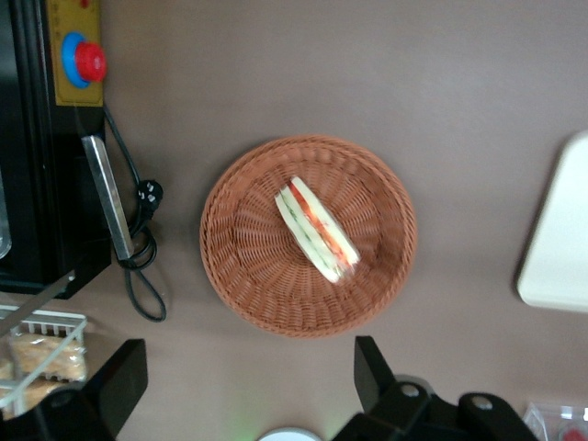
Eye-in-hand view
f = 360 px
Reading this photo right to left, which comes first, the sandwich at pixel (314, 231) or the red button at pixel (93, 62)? the sandwich
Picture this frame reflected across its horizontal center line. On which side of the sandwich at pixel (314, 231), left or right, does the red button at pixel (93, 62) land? left
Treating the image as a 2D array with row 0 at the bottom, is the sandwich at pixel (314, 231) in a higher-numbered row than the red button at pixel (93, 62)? no
